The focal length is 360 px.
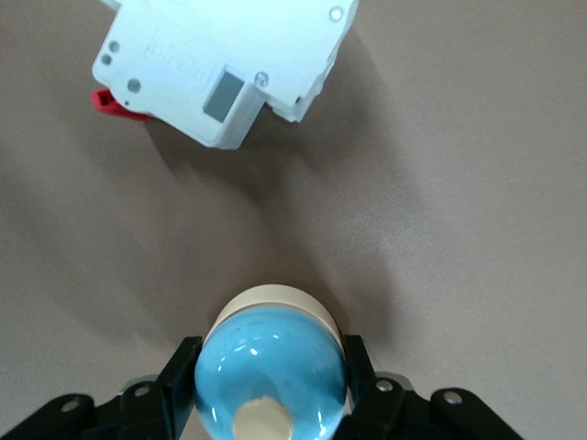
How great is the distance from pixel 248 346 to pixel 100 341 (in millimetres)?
81

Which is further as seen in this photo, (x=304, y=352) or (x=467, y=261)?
(x=467, y=261)

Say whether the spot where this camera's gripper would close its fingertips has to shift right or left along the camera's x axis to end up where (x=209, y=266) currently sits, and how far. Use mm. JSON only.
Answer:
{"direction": "left", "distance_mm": 26}

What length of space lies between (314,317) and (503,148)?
100 mm

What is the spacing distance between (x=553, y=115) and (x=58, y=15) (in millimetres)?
195

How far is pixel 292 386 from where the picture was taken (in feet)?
0.387

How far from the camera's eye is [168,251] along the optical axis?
5.94 inches

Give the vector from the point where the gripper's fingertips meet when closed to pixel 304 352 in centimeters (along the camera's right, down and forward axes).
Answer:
(1.4, -1.4, -4.1)

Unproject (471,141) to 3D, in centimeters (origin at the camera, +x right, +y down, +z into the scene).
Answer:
(6.9, -3.1, 13.8)

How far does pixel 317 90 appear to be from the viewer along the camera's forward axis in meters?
0.125

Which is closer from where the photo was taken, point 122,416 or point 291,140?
point 122,416

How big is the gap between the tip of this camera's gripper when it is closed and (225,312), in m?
0.033

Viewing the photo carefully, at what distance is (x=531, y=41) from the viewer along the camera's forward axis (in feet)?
0.430

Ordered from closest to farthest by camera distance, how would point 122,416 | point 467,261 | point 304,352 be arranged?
point 122,416
point 304,352
point 467,261

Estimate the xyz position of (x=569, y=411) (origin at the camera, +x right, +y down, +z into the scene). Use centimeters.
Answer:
(12.1, 8.4, 15.6)

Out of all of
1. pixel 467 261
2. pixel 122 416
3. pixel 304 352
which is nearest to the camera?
pixel 122 416

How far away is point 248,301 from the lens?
14.3 cm

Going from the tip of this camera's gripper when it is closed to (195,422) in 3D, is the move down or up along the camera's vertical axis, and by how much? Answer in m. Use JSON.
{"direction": "down", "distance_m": 0.035}

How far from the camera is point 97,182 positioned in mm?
147

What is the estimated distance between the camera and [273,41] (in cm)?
10.3

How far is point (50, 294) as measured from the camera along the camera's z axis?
156mm

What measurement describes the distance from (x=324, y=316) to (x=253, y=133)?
0.079m

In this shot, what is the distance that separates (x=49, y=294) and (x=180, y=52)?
0.123 m

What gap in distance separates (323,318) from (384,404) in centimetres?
4.3

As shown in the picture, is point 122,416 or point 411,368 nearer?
point 122,416

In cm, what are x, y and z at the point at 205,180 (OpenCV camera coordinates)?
(-3.7, -1.7, 14.5)

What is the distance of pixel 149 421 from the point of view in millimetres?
91
